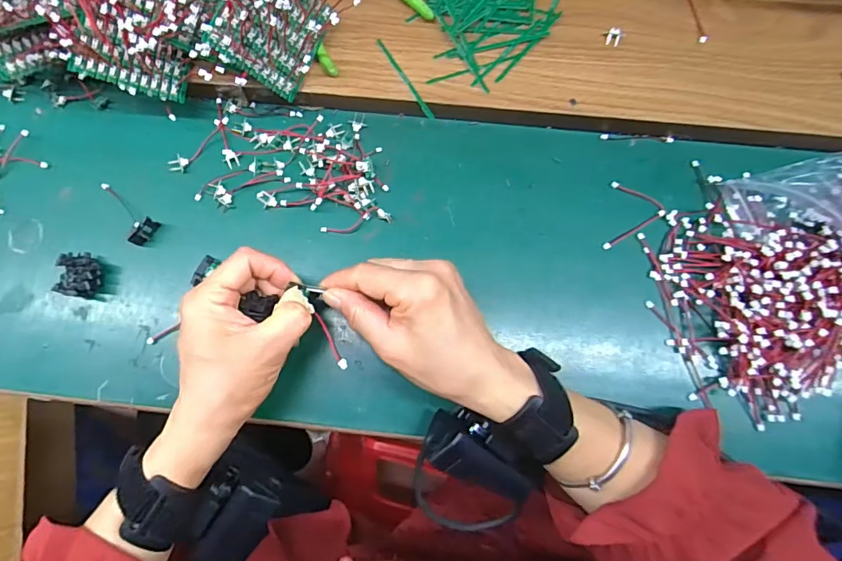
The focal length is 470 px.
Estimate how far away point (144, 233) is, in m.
0.371
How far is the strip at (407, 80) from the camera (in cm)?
38.7
